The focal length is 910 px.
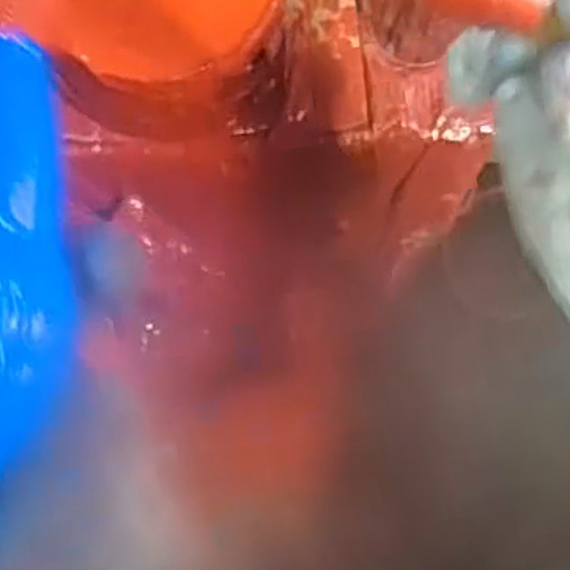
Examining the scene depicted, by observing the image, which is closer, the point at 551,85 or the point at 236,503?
the point at 551,85

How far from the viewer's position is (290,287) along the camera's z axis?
0.716m

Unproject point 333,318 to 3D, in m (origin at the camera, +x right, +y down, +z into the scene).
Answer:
(0.036, 0.026, 0.718)

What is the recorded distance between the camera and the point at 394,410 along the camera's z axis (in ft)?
2.358

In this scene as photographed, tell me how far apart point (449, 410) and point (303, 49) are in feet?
0.971

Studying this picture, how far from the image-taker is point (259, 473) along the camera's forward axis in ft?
2.371

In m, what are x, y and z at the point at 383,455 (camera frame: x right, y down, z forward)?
(0.075, 0.132, 0.721)

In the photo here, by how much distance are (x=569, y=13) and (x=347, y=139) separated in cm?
35.7

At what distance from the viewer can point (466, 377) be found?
0.699 metres

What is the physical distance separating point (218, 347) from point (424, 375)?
16.2 cm

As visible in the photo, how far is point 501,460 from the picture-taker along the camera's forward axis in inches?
27.40

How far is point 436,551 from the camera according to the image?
0.701 metres

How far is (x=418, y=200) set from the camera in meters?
0.680

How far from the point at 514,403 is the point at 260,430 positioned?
0.637 ft

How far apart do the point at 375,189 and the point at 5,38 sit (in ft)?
1.611

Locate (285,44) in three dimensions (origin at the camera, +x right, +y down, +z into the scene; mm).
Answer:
(0, -152, 569)

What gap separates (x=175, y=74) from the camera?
1.717 ft

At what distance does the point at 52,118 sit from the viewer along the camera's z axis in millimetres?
227

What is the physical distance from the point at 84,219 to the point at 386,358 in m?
0.255
